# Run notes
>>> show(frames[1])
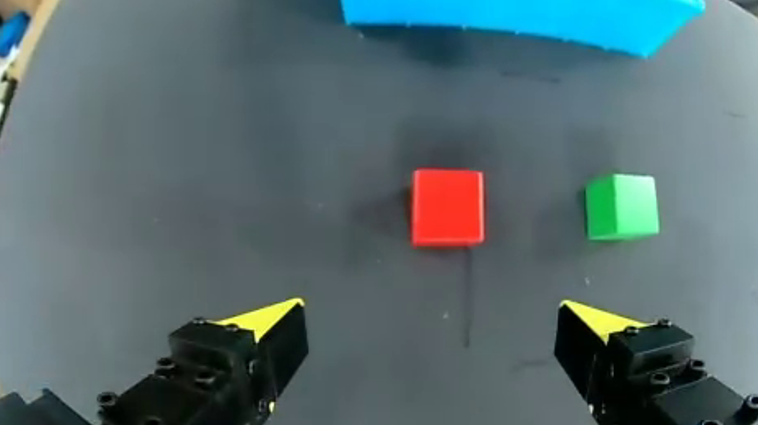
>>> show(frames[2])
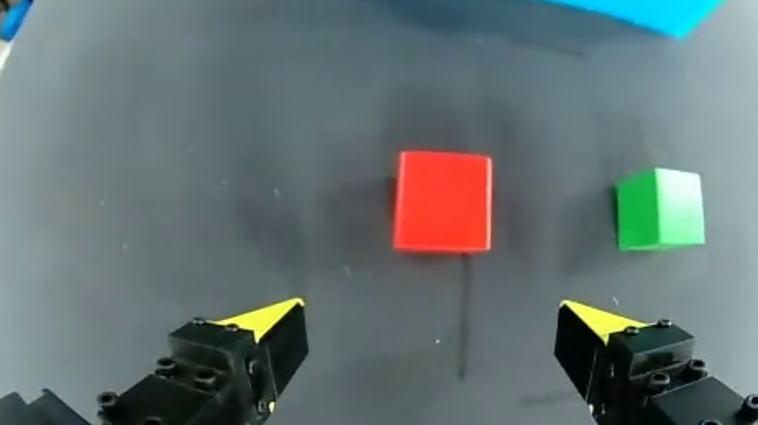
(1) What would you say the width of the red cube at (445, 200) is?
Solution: approximately 3.0 centimeters
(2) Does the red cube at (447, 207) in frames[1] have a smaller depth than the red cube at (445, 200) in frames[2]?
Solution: no
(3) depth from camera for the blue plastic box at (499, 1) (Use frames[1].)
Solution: approximately 17.7 centimeters
